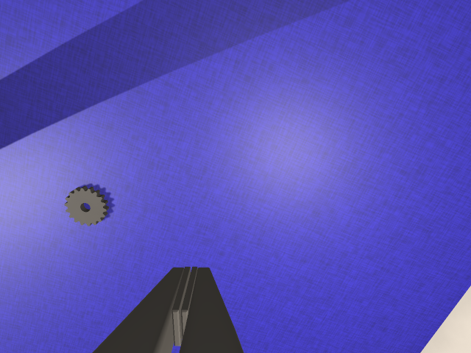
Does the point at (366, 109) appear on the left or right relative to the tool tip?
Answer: right
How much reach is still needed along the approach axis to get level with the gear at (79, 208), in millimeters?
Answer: 251
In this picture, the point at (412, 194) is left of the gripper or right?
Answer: right
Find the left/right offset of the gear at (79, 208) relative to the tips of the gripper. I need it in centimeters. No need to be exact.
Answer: left by 19
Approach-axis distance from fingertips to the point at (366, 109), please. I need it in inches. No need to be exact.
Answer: 10
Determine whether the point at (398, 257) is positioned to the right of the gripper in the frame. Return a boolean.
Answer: true
